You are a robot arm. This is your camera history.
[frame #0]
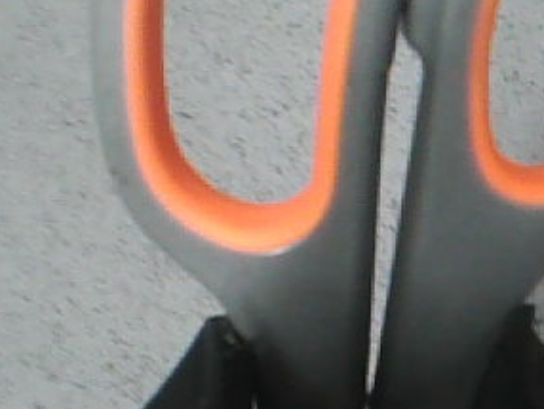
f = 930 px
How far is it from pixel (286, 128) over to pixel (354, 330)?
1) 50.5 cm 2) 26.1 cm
2)
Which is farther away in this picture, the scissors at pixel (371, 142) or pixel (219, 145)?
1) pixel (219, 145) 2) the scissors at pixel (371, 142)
1)
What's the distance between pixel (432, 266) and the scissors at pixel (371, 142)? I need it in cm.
1.5 cm.
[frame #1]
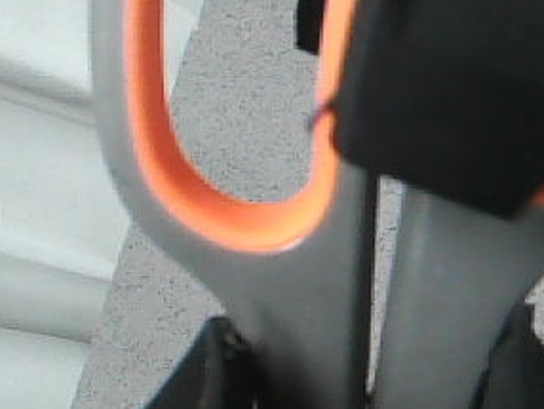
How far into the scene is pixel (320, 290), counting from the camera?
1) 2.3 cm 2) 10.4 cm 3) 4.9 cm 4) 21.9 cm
2)
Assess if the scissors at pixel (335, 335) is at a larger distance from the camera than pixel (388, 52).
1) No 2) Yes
2)
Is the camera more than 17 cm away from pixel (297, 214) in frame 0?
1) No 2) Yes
1)
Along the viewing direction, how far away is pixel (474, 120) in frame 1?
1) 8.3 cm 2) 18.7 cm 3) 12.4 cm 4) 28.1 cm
1)
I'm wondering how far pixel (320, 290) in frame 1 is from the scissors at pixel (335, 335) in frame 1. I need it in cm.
0.6 cm.
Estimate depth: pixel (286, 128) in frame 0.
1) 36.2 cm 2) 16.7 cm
1)
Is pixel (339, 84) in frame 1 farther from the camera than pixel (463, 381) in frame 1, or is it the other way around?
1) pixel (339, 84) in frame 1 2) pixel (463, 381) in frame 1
2)
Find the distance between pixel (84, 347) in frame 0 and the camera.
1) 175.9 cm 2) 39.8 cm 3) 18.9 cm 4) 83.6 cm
2)
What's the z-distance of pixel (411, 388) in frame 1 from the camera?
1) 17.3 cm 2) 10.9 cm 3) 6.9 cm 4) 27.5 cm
2)
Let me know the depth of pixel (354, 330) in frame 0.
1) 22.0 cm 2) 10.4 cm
2)
